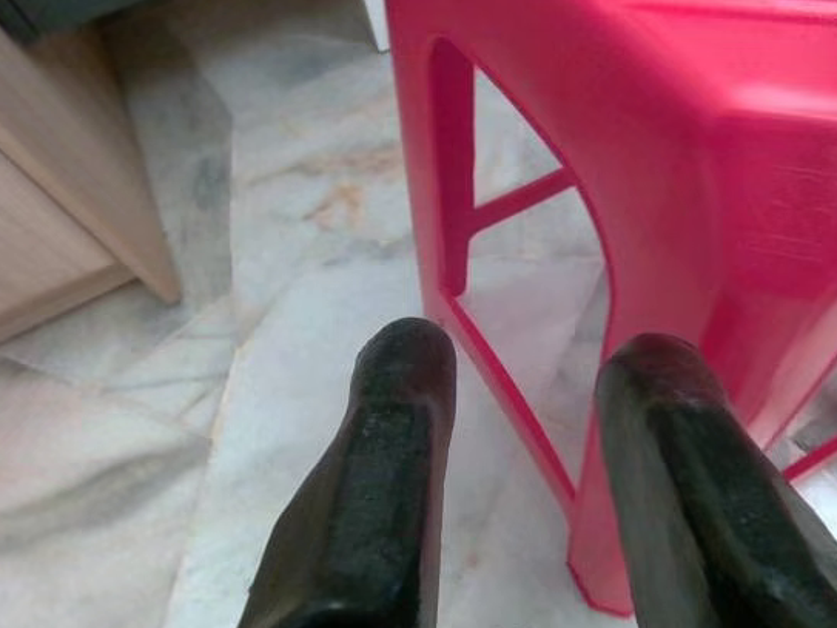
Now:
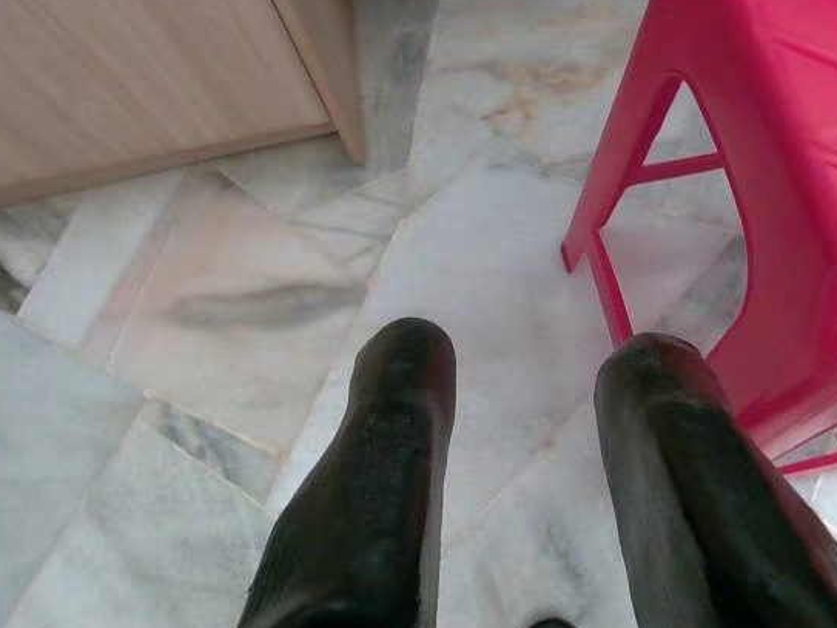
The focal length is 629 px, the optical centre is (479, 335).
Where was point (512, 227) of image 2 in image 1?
[365, 322]
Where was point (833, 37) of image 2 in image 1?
out of view
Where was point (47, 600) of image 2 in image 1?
out of view
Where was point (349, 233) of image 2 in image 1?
[177, 384]
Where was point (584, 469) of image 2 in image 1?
[524, 578]
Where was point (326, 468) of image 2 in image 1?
on the gripper
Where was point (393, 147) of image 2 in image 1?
[212, 275]
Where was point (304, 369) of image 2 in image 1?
[149, 565]
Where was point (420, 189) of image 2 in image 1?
[251, 311]
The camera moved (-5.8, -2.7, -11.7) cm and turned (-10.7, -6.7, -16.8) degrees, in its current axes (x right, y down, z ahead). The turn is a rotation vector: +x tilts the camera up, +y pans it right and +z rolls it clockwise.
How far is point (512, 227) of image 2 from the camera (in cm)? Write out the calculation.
Match in image 1: (365, 322)
Lens distortion: small
Corrected for the turn = (365, 322) rotated by (10.7, 6.7, 16.8) degrees = (463, 183)
Parallax in x = 463 - 512 = -49 px
Pixels from centre = 463 - 479 = -16 px
Depth = (focal length * move right - pixels from centre * move ahead) / parallax = (629 * (-5.8) - (-16) * (-11.7)) / (-49) = (-3648.2 - 187.2) / (-49) = -3835.4 / (-49) = 78.3 cm
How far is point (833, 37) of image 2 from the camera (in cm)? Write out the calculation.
Match in image 1: out of view, so can't triangulate
Estimated depth: about 28.3 cm
